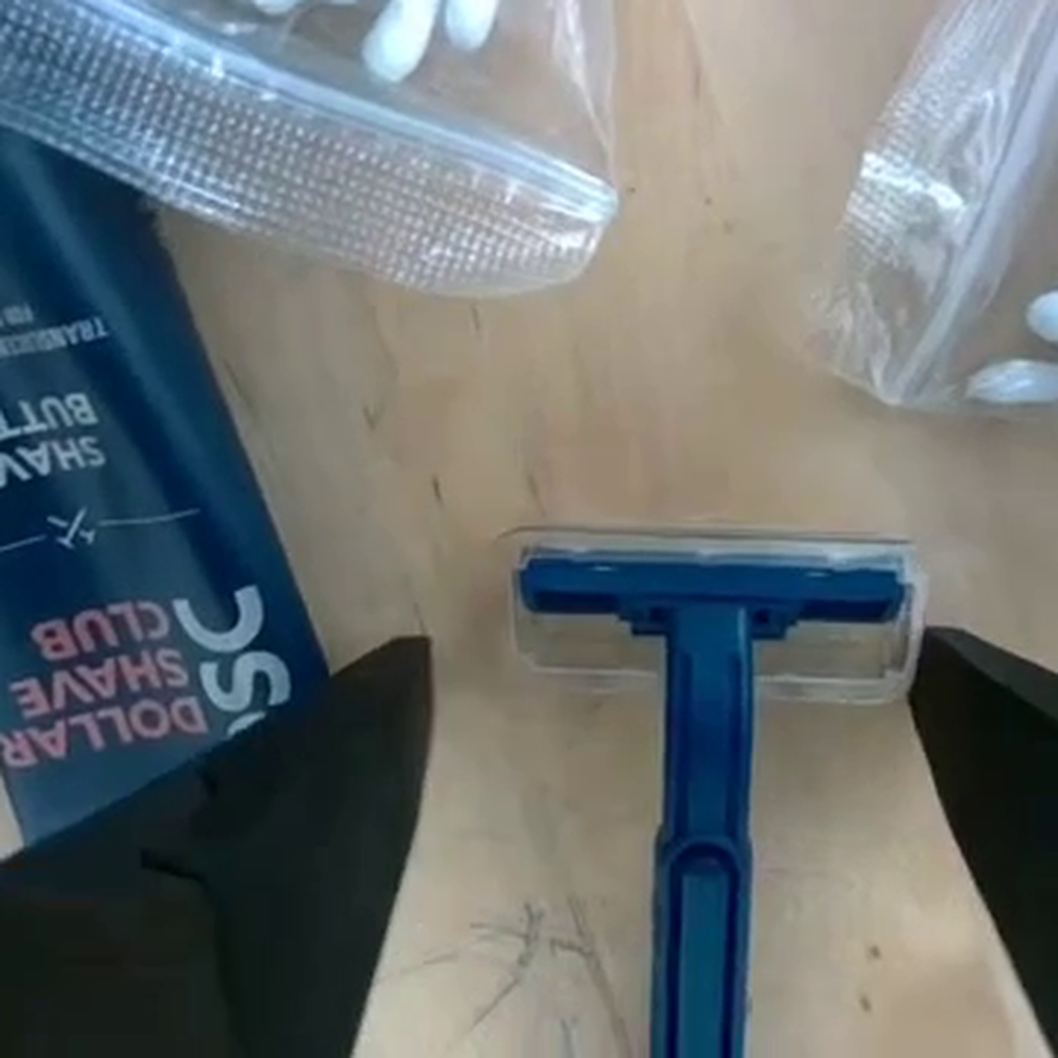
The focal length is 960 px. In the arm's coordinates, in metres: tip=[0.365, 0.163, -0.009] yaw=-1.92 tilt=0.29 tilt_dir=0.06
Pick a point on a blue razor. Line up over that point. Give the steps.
Blue razor: pixel (697, 733)
Going straight down, the gripper lands at: (700, 687)
Gap right in the picture ≈ 0.000 m
Gap up in the picture ≈ -0.001 m
Picture right, in the arm's axes = (cos(yaw), sin(yaw)) = (cos(-1.92), sin(-1.92)) = (-0.342, -0.940)
Picture up, in the arm's axes = (-sin(yaw), cos(yaw)) = (0.940, -0.342)
Move = gap right × picture right + gap up × picture up = 0.000 × (-0.342, -0.940) + (-0.001) × (0.940, -0.342) = (-0.001, 0.000) m
Goal = tip + move = (0.365, 0.163) + (-0.001, 0.000) = (0.364, 0.163) m
Distance to move = √((-0.001)² + 0.000²) = 0.001 m
Already lined up (within 0.02 m)? 0.001 < 0.02, so yes
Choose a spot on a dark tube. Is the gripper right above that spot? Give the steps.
Dark tube: pixel (83, 559)
Going straight down, the gripper lands at: (700, 687)
Gap right in the picture ≈ -0.065 m
Gap up in the picture ≈ 0.015 m
Picture right, in the arm's axes = (cos(yaw), sin(yaw)) = (cos(-1.92), sin(-1.92)) = (-0.342, -0.940)
Picture up, in the arm's axes = (-sin(yaw), cos(yaw)) = (0.940, -0.342)
Move = gap right × picture right + gap up × picture up = -0.065 × (-0.342, -0.940) + 0.015 × (0.940, -0.342) = (0.036, 0.056) m
Goal = tip + move = (0.365, 0.163) + (0.036, 0.056) = (0.401, 0.219) m
Distance to move = √(0.036² + 0.056²) = 0.067 m
Lined up (within 0.02 m)? 0.067 ≥ 0.02, so no
